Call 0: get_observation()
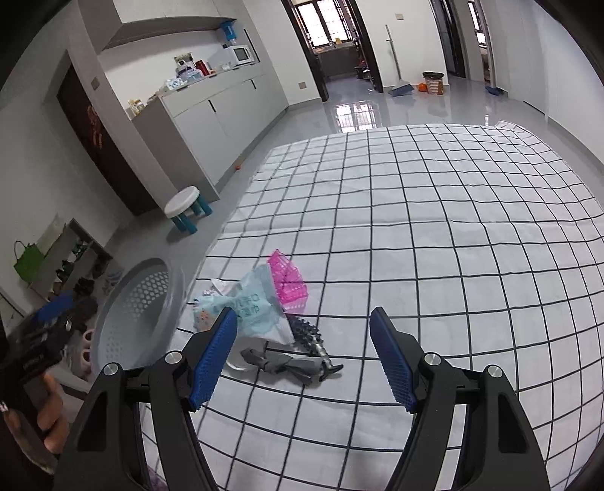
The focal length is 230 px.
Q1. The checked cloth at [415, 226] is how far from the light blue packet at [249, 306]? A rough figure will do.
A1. 20 centimetres

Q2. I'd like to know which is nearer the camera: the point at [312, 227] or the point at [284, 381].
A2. the point at [284, 381]

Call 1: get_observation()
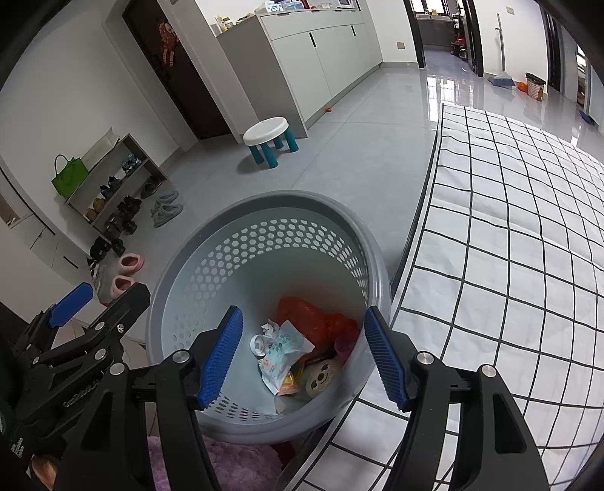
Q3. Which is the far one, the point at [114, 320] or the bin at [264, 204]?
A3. the bin at [264, 204]

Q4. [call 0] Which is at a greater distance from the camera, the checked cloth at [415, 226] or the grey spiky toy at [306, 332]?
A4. the checked cloth

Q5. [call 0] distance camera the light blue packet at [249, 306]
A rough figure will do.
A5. 19 centimetres

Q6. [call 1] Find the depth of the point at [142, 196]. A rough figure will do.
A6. 177 centimetres

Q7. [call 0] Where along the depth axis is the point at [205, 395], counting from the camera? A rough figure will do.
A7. 7 centimetres

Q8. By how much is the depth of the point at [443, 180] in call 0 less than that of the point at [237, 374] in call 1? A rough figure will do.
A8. 5 centimetres

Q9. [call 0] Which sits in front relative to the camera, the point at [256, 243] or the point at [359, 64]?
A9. the point at [256, 243]

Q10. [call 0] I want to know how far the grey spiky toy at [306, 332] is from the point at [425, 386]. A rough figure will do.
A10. 14 centimetres

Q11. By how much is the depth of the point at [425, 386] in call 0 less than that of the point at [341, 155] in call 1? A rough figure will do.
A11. 104 centimetres

